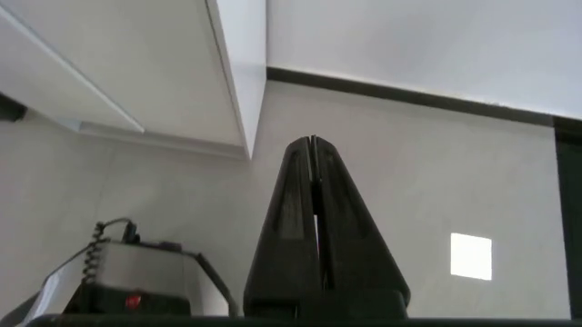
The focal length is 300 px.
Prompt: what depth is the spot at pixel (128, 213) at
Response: 0.840 m

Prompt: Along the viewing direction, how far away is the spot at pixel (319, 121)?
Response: 0.899 m

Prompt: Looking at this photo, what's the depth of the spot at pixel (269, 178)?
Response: 0.868 m

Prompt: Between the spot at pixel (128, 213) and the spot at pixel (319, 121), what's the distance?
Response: 0.614 m

